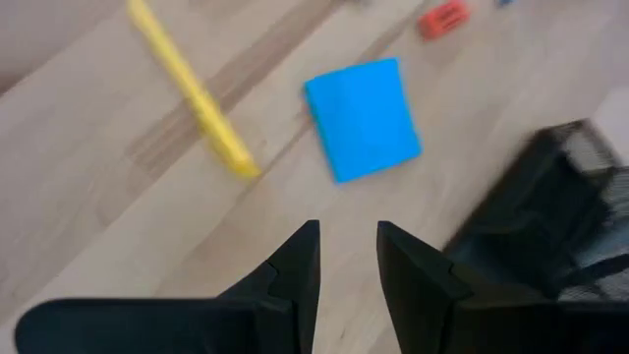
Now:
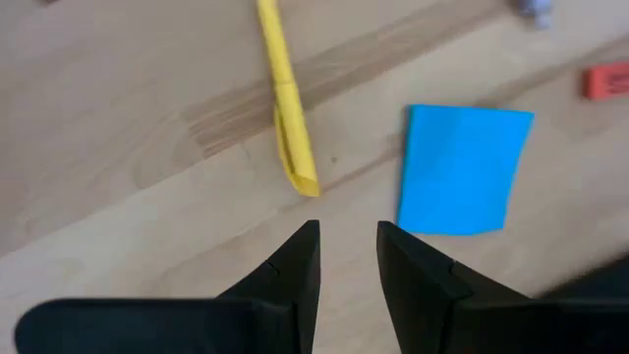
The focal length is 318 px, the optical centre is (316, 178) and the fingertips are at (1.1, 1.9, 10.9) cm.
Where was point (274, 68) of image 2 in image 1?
[190, 88]
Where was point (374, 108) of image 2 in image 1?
[279, 96]
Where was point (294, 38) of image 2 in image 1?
[197, 62]
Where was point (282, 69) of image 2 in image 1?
[196, 88]
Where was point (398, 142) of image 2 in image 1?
[308, 114]
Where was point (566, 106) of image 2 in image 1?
[419, 49]
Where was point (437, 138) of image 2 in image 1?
[335, 99]
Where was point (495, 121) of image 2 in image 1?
[372, 72]
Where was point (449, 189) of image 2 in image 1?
[363, 133]
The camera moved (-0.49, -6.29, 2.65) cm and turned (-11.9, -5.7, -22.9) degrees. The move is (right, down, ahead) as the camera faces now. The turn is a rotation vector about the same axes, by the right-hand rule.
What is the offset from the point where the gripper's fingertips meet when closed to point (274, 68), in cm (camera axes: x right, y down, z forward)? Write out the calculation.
In image 1: (190, 88)
Lens distortion: small
Corrected for the turn = (190, 88) rotated by (11.9, 5.7, 22.9) degrees = (275, -24)
Shift in y = -24 - 68 = -92 px
Pixels from centre = -24 - 178 = -202 px
Depth = (focal length · move down - pixels from centre · move ahead) / shift = (318 · (-6.29) - (-202) · 2.65) / (-92) = (-2000.22 - (-535.3)) / (-92) = -1464.92 / (-92) = 15.9 cm
Right of the camera = (x - centre x) · depth / focal length = (274 - 316) · 15.9 / 318 = -2.1 cm
Down from the camera = (y - centre y) · depth / focal length = (68 - 178) · 15.9 / 318 = -5.5 cm
From the fingertips = (right, down, depth) - fingertips = (-2.1, -5.5, 15.9) - (1.1, 1.9, 10.9) = (-3.2, -7.4, 5.0) cm
Between the fingers? no
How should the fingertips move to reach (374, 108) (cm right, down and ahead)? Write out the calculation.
In image 1: (279, 96)
Lens distortion: small
Corrected for the turn = (279, 96) rotated by (11.9, 5.7, 22.9) degrees = (360, 20)
Shift in y = 20 - 108 = -88 px
Pixels from centre = 20 - 178 = -158 px
Depth = (focal length · move down - pixels from centre · move ahead) / shift = (318 · (-6.29) - (-158) · 2.65) / (-88) = (-2000.22 - (-418.7)) / (-88) = -1581.52 / (-88) = 18.0 cm
Right of the camera = (x - centre x) · depth / focal length = (374 - 316) · 18.0 / 318 = 3.3 cm
Down from the camera = (y - centre y) · depth / focal length = (108 - 178) · 18.0 / 318 = -4.0 cm
From the fingertips = (right, down, depth) - fingertips = (3.3, -4.0, 18.0) - (1.1, 1.9, 10.9) = (2.2, -5.9, 7.1) cm
Between the fingers? no
